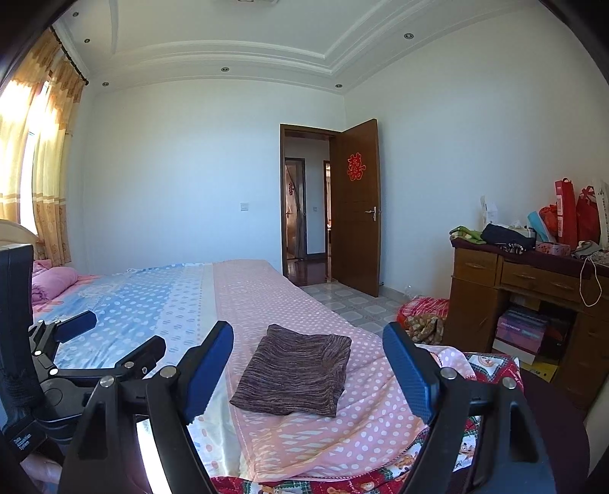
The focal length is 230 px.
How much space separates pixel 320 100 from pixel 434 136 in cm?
167.4

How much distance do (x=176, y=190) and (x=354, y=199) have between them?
1.97m

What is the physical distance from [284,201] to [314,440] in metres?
2.54

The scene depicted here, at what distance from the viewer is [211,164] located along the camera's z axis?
7.203 feet

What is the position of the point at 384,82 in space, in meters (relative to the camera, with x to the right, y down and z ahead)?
(0.857, -1.977, 1.907)

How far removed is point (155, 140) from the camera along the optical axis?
186.9 centimetres

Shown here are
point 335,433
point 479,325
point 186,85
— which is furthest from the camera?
point 186,85

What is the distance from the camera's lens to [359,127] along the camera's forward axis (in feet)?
7.58

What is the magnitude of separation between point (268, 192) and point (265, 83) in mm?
1447

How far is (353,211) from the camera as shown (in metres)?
2.65

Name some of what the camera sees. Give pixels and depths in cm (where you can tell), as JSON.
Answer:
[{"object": "red patterned quilt", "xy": [491, 365], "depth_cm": 41.9}, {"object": "cluttered wooden desk", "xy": [533, 288]}, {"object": "open door", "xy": [356, 205], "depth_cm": 257.9}]

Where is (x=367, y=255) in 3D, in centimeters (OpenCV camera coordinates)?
(67.2, -6.5, 253.5)

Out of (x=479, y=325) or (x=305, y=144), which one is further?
(x=305, y=144)

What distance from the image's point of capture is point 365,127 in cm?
223.1

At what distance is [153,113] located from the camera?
1.78 metres

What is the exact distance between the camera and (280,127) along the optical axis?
2.41 metres

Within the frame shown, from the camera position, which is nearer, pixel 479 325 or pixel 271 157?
pixel 479 325

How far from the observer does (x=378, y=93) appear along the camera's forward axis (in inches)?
80.08
